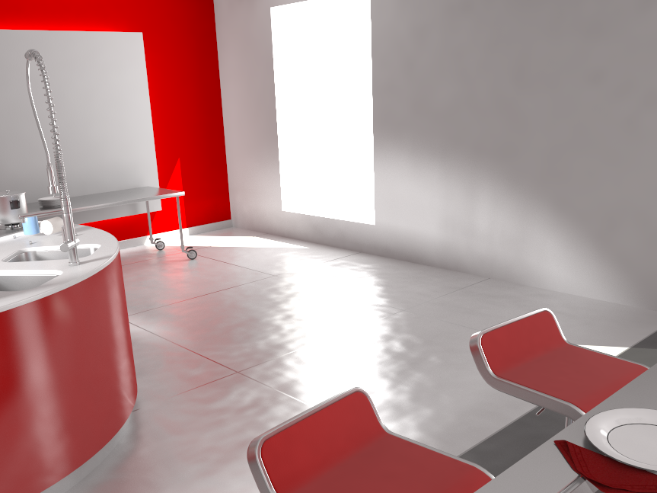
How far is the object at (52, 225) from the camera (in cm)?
364.5
